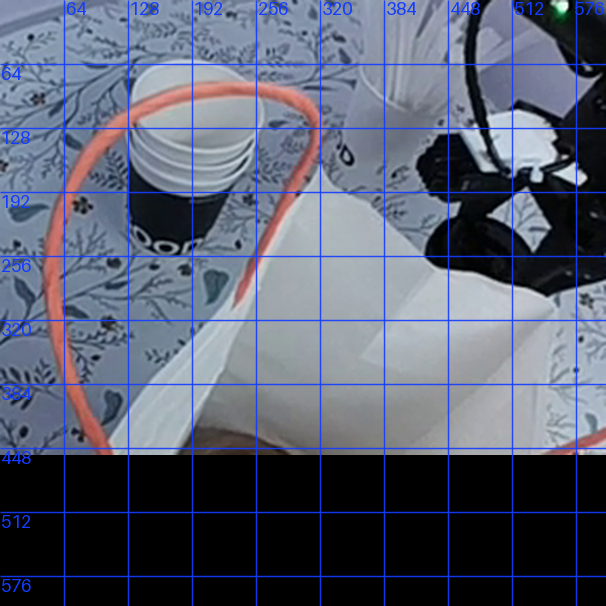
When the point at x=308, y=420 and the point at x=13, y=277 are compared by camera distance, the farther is the point at x=13, y=277.
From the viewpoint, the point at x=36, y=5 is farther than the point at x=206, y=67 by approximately 21.1cm.
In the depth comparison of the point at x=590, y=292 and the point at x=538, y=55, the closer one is the point at x=590, y=292.
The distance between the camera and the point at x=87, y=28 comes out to 69.4cm.
